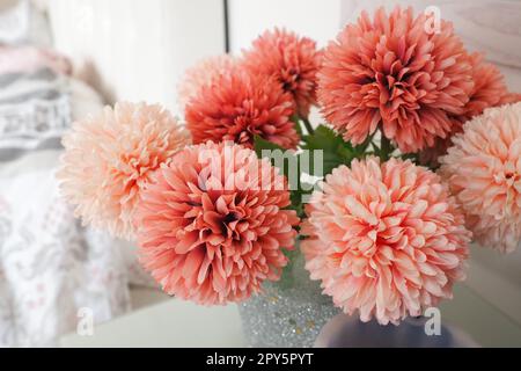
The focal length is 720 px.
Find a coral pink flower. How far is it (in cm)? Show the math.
Position in the image: (384, 239)
Edges: (315, 193), (450, 288)
Size in the image = √((450 − 315)² + (288 − 193)²) = 165 px
Physical size ≈ 9.0 cm
Depth = focal length × physical size / size in the image = 720 × 9.0 / 165 = 39.3 cm
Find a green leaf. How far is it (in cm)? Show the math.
Position in the image: (329, 150)
Edges: (303, 137), (350, 160)
Size in the image = √((350 − 303)² + (160 − 137)²) = 52 px
Physical size ≈ 3.6 cm
Depth = focal length × physical size / size in the image = 720 × 3.6 / 52 = 49.8 cm
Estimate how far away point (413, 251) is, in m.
0.385
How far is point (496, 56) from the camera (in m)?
0.571
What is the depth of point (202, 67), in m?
0.571
